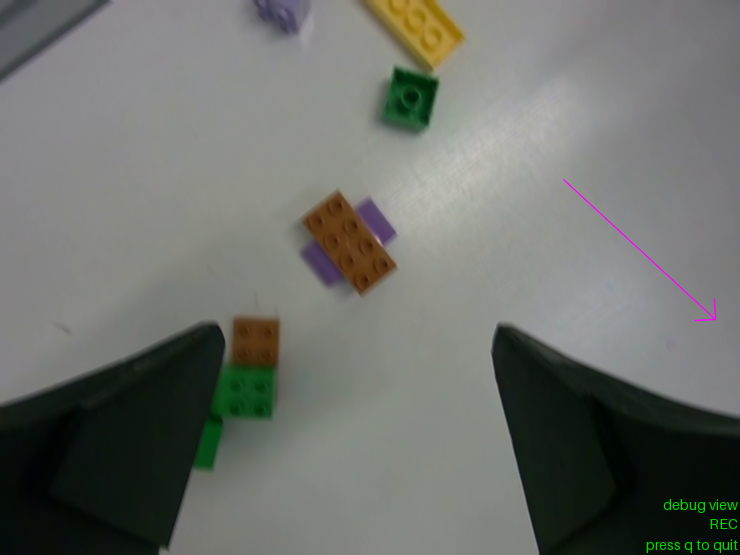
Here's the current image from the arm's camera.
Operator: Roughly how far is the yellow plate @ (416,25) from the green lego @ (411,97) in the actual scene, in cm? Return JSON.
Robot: {"estimate_cm": 4.8}
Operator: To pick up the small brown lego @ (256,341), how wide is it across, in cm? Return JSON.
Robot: {"estimate_cm": 3.2}
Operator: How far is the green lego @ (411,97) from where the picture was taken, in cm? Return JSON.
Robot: {"estimate_cm": 30.3}
